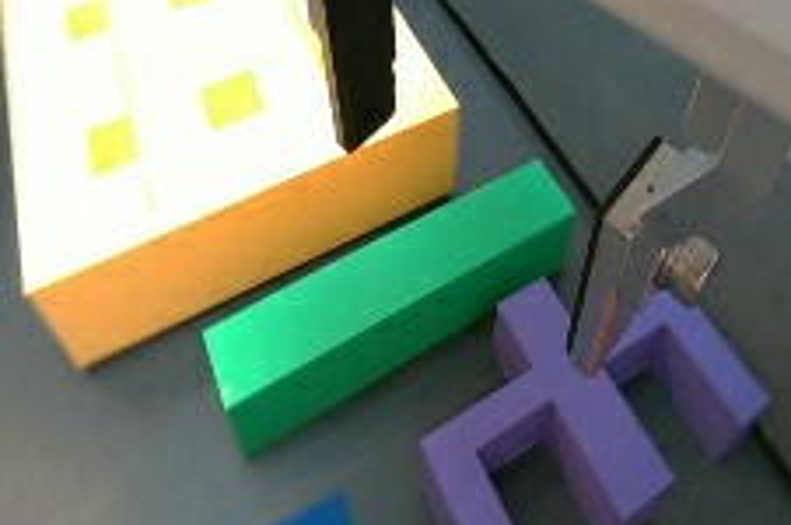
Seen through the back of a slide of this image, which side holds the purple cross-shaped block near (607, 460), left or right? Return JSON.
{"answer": "left"}

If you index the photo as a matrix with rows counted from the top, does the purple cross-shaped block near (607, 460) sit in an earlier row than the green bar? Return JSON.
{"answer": "no"}

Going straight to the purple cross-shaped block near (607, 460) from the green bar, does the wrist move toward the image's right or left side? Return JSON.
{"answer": "right"}

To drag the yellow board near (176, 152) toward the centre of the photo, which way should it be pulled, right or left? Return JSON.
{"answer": "right"}

